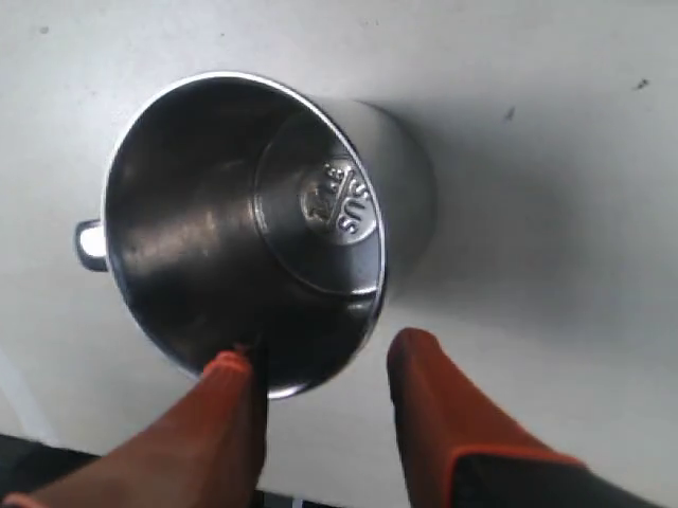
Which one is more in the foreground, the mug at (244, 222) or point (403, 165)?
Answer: Of the mug at (244, 222) and point (403, 165), the shallower in depth is point (403, 165).
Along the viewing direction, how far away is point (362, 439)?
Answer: The camera's distance to point (362, 439) comes out to 0.221 m.
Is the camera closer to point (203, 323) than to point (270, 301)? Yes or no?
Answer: yes
